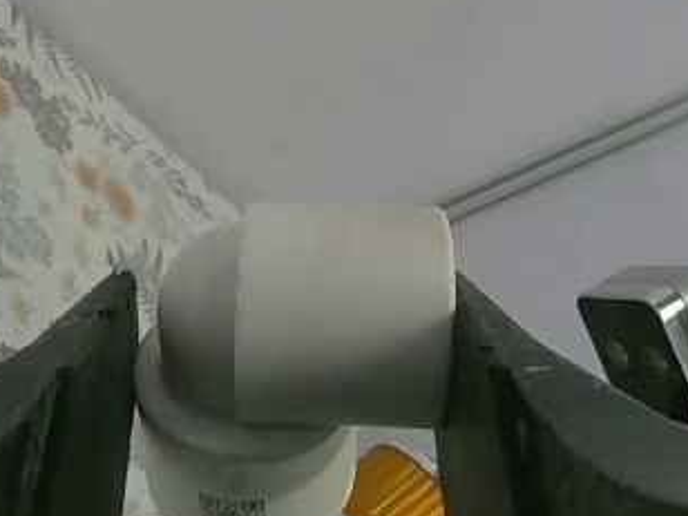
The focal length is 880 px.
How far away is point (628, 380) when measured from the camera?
0.907ft

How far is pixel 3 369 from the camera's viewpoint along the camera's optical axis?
0.338 ft

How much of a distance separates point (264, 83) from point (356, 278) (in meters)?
0.71

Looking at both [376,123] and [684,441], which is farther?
[376,123]

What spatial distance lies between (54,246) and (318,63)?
1.076 ft

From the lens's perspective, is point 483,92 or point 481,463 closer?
point 481,463

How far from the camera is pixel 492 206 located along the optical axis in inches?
40.57

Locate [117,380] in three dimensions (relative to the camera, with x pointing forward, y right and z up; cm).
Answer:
(12.7, -3.3, -1.8)

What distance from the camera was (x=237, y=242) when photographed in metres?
0.13

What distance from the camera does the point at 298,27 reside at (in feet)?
2.50

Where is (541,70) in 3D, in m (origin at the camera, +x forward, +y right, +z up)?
(0.888, 0.201, 0.192)

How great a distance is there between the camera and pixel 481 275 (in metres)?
1.00

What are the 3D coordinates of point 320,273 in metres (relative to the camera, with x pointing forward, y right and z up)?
(0.125, -0.003, -0.002)

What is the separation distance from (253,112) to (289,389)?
2.411ft

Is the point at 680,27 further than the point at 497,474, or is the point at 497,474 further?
the point at 680,27

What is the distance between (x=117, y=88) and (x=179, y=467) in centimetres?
68.2

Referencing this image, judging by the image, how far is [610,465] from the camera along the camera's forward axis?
77mm

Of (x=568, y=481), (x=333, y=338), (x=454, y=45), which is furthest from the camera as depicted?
(x=454, y=45)

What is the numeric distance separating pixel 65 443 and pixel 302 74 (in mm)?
740

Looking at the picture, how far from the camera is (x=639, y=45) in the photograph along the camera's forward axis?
0.89 meters

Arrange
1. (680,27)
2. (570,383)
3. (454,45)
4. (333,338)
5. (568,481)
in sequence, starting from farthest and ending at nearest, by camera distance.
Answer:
(680,27) → (454,45) → (333,338) → (570,383) → (568,481)

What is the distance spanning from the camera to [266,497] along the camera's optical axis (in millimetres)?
140

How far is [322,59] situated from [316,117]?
0.257ft
